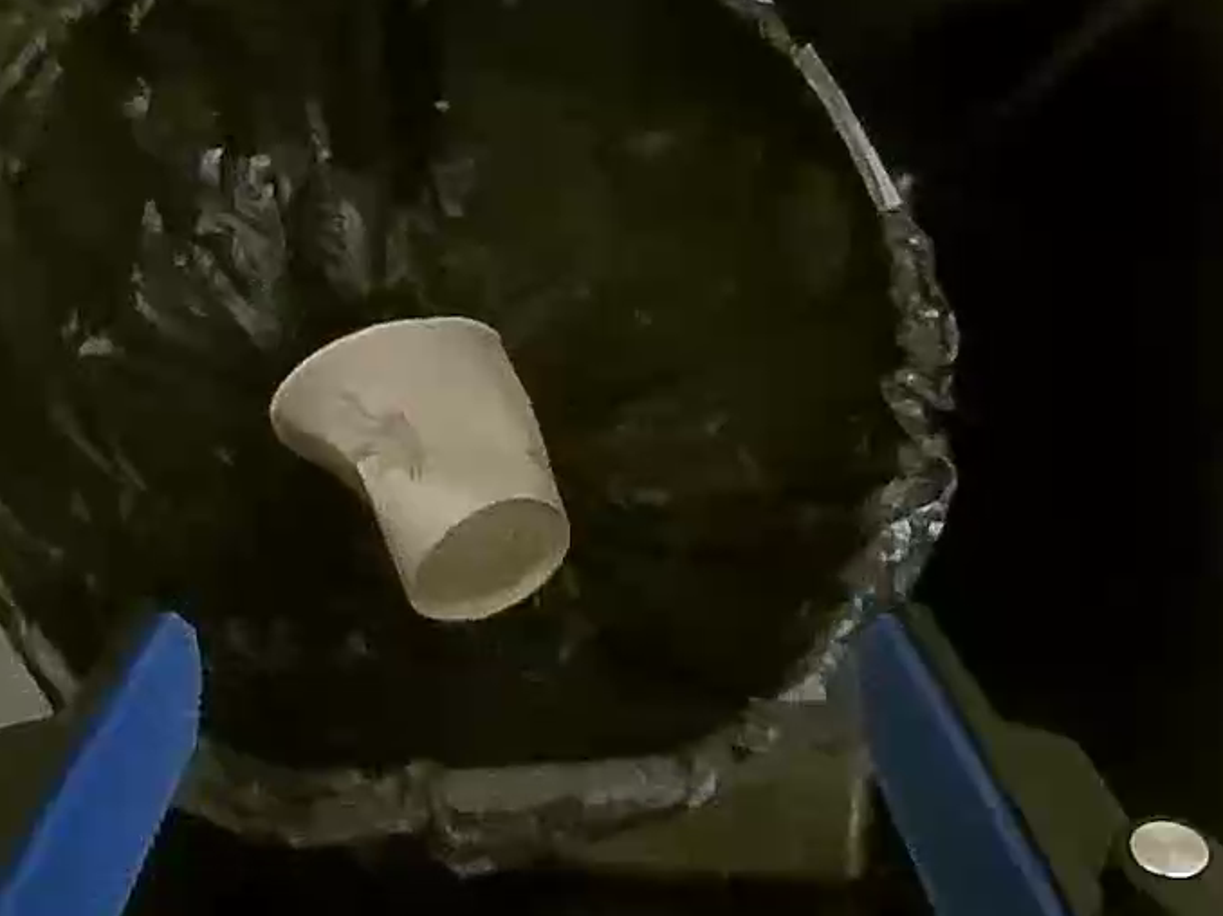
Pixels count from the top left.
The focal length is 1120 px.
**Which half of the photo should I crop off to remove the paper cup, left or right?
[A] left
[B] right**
[A]

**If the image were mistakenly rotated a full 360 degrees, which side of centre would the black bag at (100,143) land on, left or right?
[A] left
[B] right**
[A]

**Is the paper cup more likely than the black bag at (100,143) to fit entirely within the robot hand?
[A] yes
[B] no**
[A]

